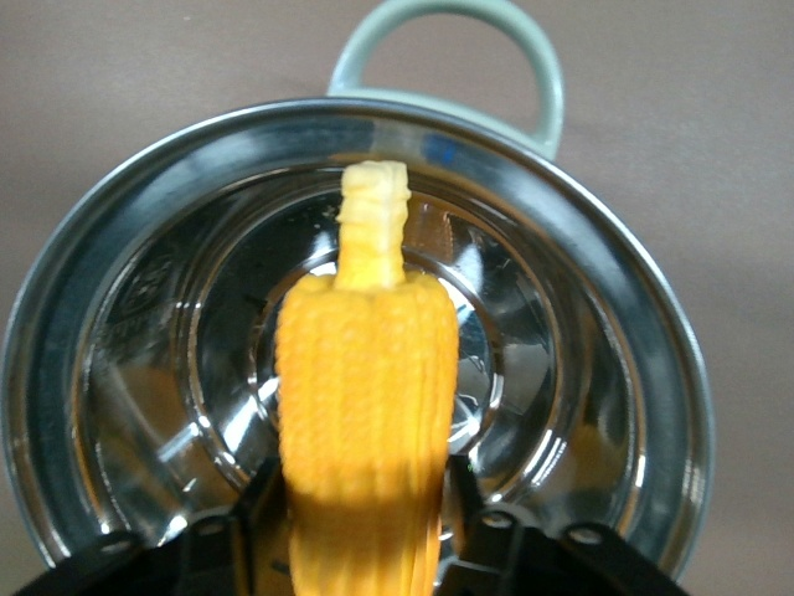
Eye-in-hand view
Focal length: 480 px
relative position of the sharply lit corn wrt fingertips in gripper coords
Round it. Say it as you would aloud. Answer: Left zero centimetres, up three centimetres and back two centimetres.
